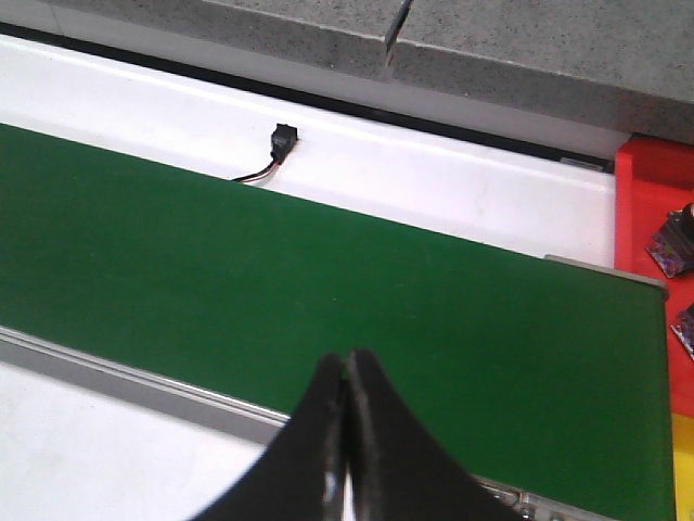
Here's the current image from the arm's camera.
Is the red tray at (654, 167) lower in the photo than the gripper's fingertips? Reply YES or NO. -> NO
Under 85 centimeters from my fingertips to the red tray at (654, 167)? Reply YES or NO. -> YES
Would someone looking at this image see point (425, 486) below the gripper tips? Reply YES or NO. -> YES
